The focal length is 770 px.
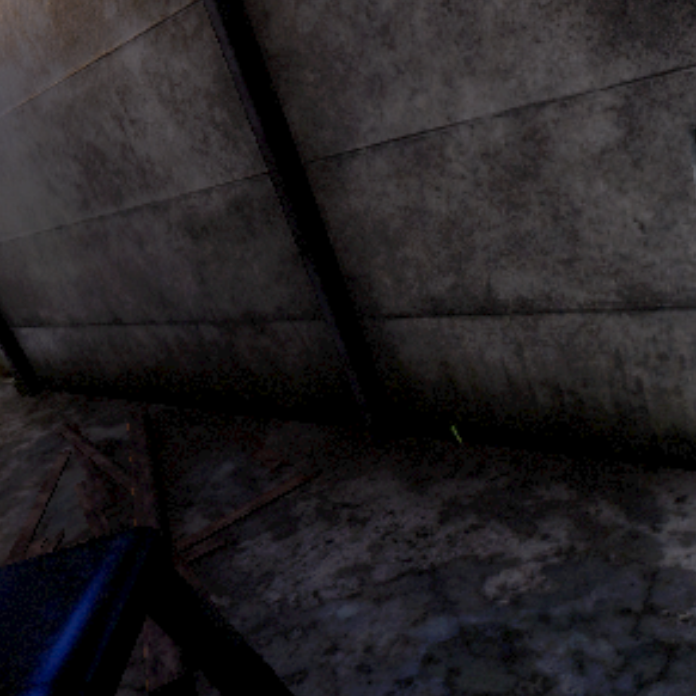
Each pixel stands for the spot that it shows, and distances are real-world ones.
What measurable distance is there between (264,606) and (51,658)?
403 cm

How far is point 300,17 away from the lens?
547 cm

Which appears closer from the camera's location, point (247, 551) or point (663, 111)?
point (663, 111)

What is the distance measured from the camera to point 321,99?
18.7ft

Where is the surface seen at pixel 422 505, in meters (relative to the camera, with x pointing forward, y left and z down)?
(5.80, -0.56, 1.24)

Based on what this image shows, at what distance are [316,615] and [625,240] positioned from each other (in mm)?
3066

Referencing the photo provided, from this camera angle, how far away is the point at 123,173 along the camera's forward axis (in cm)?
786

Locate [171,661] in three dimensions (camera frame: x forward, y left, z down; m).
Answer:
(4.71, 1.15, 2.04)

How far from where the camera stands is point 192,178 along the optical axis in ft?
23.4

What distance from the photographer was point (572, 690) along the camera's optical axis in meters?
3.81

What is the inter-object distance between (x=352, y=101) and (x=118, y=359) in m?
5.90

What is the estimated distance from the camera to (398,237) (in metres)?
5.84

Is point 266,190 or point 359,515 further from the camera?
point 266,190

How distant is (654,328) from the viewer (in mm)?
4827

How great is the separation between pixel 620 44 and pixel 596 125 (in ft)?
1.41

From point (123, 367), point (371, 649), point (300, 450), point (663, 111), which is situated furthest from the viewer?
point (123, 367)

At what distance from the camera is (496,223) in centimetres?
522

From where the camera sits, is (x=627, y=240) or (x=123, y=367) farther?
(x=123, y=367)

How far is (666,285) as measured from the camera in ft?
15.3

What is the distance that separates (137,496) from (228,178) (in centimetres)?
306

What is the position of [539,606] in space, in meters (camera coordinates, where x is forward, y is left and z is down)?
(4.43, -1.12, 1.54)

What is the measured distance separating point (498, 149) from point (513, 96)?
332 mm

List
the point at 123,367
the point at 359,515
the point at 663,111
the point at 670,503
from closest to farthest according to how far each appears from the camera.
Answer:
1. the point at 663,111
2. the point at 670,503
3. the point at 359,515
4. the point at 123,367
